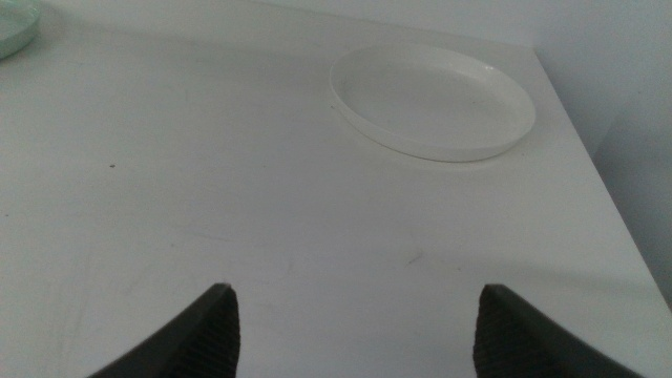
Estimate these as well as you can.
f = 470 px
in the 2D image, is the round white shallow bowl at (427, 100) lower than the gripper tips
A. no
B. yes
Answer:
A
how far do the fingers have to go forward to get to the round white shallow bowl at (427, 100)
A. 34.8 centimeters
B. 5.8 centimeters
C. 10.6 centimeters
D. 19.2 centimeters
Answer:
A
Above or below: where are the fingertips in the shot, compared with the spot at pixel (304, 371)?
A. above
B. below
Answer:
A
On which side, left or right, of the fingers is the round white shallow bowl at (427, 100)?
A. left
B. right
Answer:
B
